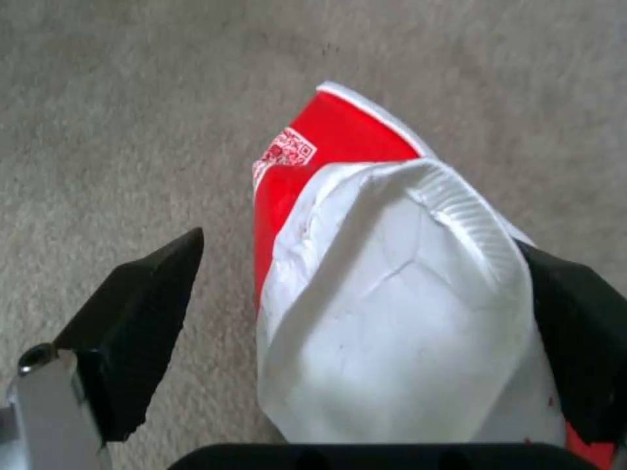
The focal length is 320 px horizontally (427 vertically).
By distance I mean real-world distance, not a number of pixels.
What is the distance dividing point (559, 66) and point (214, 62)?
0.184 metres

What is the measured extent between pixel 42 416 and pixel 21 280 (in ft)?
0.449

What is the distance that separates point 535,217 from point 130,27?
0.779ft

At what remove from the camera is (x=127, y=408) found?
0.246 ft

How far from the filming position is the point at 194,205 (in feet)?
0.525

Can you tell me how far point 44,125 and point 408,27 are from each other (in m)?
0.211

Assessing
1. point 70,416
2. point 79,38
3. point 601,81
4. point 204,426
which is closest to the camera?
point 70,416

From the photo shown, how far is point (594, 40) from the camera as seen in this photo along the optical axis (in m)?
0.164

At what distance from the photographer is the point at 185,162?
0.167 meters

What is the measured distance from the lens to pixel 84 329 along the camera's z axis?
0.233 feet

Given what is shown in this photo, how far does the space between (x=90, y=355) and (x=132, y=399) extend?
0.051ft

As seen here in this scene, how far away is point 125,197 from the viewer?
16.4cm

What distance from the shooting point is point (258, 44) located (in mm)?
183

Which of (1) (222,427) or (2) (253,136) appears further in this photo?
(2) (253,136)

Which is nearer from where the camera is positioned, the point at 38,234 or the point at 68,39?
the point at 38,234

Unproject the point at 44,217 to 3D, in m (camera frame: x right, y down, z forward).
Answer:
(-0.140, -0.007, 0.165)

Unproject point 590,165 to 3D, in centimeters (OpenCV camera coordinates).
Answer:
(12.9, -2.4, 14.7)

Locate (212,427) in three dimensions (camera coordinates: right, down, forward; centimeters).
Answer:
(-4.1, 5.9, 12.9)

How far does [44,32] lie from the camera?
7.95 inches

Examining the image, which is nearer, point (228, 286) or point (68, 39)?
point (228, 286)

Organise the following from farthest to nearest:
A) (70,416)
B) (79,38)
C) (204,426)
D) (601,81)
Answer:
1. (79,38)
2. (601,81)
3. (204,426)
4. (70,416)

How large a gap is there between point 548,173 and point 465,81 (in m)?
0.052

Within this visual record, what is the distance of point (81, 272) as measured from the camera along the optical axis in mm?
155
